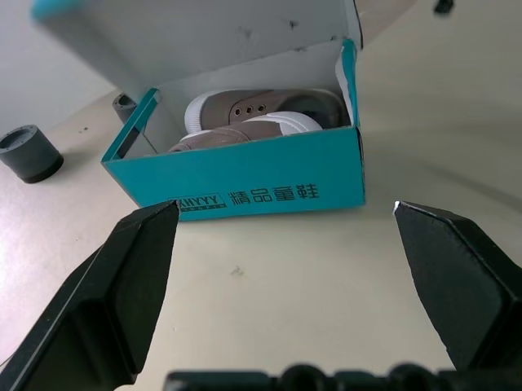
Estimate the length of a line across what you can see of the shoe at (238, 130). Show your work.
Actual size: about 12.2 cm
Edge pixels: (180, 140), (311, 119)
Size in pixels = sqrt((311 - 180)^2 + (140 - 119)^2) = 133 px
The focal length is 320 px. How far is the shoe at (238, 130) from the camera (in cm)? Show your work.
Depth = focal length * actual size / size in pixels = 320 * 12.2 / 133 = 29.4 cm
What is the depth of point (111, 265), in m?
0.07
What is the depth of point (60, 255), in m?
0.34
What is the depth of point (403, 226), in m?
0.10
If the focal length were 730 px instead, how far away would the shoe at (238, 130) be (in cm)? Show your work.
Depth = focal length * actual size / size in pixels = 730 * 12.2 / 133 = 67.0 cm
